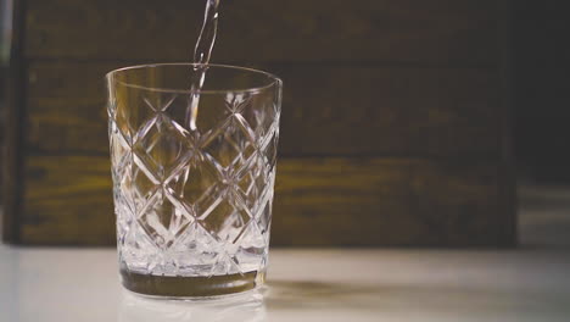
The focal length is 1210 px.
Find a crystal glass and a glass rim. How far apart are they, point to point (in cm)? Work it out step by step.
Crystal glass: at (191, 178), depth ≈ 57.0 cm
Glass rim: at (200, 92), depth ≈ 56.0 cm
Gap in the image plane ≈ 4.0 cm
Depth gap = 57.0 − 56.0 = 1.0 cm
Total distance = √(gap in the image plane² + depth gap²) = √(4.0² + 1.0²) = 4.1 cm
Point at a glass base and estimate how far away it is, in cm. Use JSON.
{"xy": [190, 284], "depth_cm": 55.9}
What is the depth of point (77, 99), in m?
0.703
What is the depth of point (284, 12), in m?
0.705
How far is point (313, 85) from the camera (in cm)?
70.7
